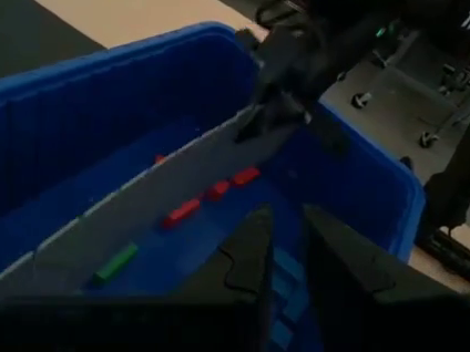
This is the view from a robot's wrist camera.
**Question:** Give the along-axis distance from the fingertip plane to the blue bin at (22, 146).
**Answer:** ~27.2 centimeters

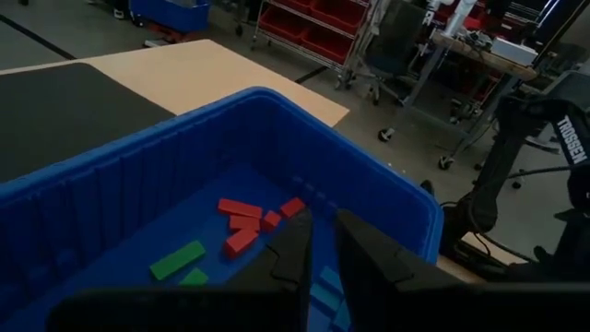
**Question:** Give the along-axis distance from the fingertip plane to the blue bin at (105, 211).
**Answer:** ~26.0 centimeters

